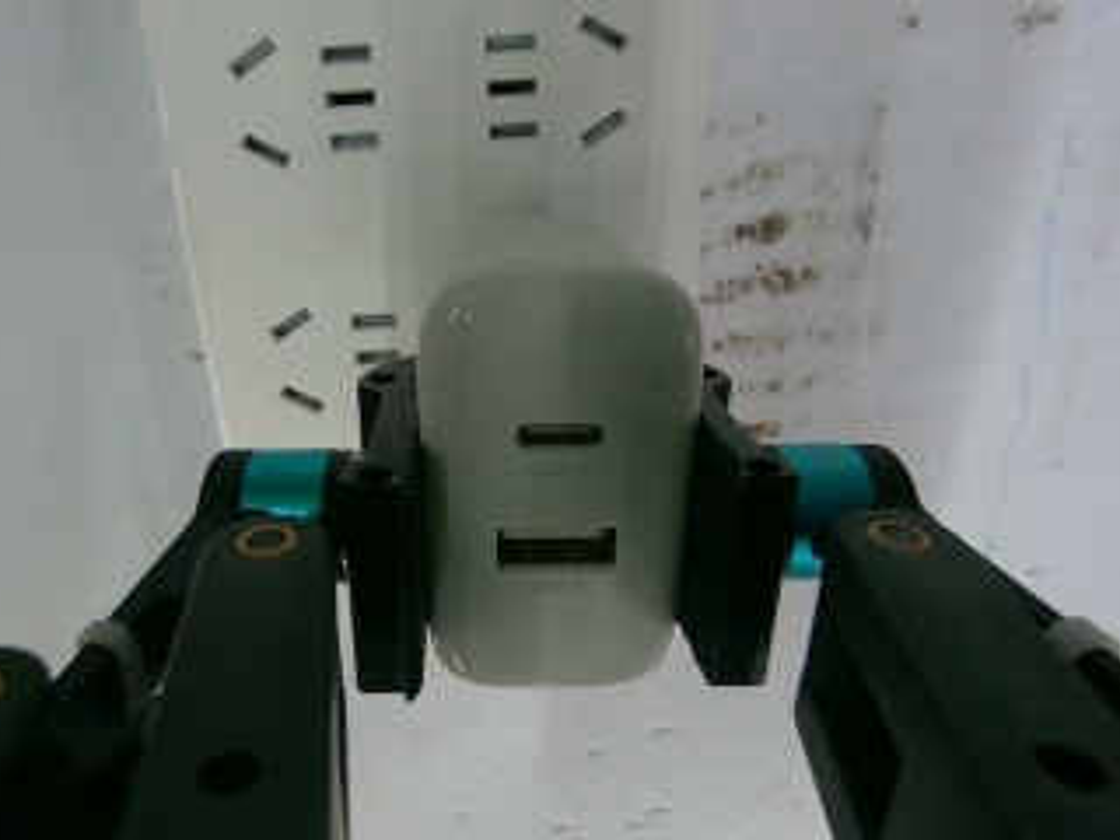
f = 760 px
the white charger broader than 20 mm
Format: JSON Answer: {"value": true}
Estimate the physical length of the white charger from the picture. Give it in millimetres. Format: JSON Answer: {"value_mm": 71}
Give me the depth of the white power strip. Give it in millimetres. Format: JSON Answer: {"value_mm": 117}
